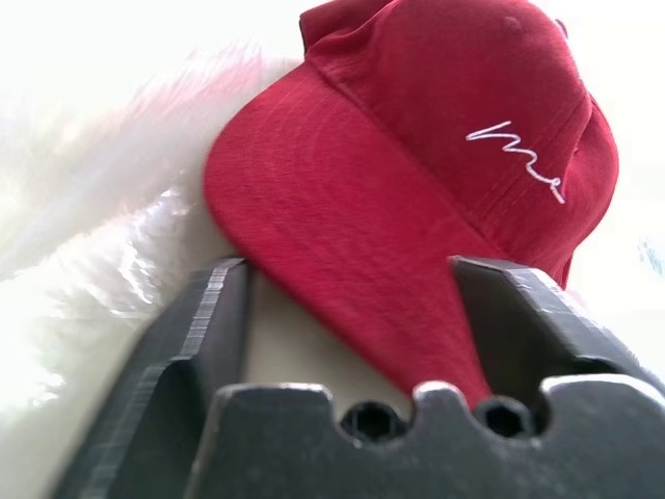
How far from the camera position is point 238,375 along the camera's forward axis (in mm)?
82

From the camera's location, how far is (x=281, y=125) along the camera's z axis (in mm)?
128

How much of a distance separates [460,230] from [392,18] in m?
0.078

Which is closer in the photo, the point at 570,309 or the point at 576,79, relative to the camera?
the point at 570,309

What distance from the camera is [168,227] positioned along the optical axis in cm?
11.2

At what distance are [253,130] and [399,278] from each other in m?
0.062

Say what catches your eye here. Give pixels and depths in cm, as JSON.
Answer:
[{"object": "cap", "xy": [416, 177], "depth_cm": 13.7}]

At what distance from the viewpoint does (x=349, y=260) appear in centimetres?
11.2

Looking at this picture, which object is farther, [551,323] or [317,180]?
[317,180]

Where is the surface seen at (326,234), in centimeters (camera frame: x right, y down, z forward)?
(0.0, -0.4, 11.3)

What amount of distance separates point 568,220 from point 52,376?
0.153 m

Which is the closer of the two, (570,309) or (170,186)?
(570,309)

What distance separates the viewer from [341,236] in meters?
0.115

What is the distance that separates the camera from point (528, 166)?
0.135 meters

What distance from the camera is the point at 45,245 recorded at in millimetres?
93

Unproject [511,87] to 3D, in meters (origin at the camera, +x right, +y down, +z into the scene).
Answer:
(0.061, -0.053, 0.133)

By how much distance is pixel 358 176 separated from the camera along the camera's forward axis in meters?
0.128

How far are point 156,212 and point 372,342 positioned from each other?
0.068m
